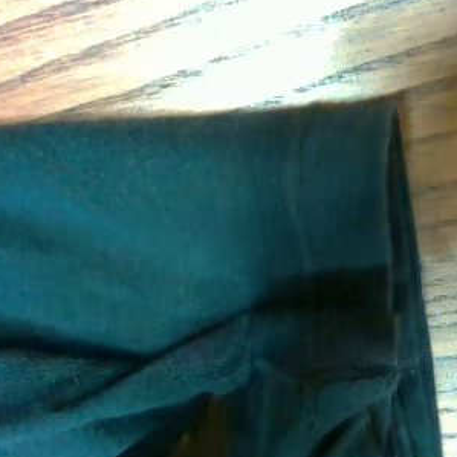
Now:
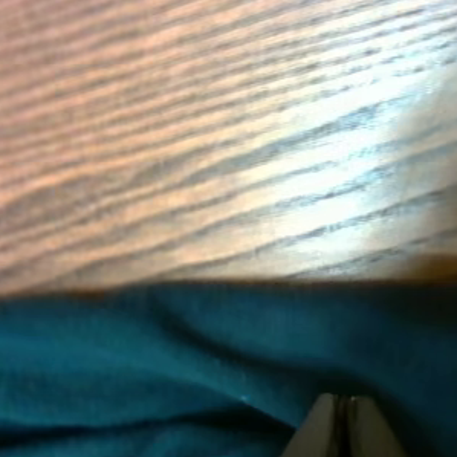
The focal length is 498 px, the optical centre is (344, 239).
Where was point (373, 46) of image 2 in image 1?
out of view
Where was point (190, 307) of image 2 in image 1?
out of view
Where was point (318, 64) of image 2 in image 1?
out of view
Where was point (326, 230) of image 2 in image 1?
[103, 48]
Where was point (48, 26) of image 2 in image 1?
out of view
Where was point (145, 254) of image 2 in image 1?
out of view
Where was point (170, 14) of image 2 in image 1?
out of view
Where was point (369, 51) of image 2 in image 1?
out of view
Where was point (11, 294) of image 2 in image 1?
out of view
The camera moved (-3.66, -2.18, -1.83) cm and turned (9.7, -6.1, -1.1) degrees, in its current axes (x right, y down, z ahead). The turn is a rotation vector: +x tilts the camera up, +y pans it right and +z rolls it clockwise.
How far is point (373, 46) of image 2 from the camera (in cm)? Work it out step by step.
Same point in image 1: out of view, so can't triangulate
Estimated depth ≈ 13.0 cm
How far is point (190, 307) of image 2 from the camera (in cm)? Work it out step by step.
Same point in image 1: out of view, so can't triangulate
Estimated depth ≈ 15.1 cm
